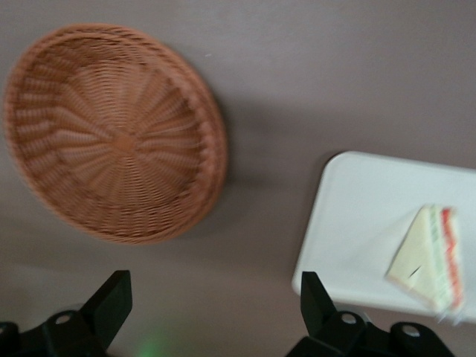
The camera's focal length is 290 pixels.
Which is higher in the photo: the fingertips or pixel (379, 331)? the fingertips
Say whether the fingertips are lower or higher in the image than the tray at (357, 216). lower
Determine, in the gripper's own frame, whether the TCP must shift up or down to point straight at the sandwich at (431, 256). down
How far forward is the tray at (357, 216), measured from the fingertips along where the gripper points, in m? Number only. 0.283
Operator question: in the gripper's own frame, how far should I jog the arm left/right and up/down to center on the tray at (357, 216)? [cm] 19.8 right / 4.8 down
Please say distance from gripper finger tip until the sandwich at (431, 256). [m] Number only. 0.376
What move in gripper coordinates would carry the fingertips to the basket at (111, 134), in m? 0.169 left / 0.079 up / 0.264 forward
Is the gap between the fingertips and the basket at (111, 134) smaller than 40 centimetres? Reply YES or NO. YES
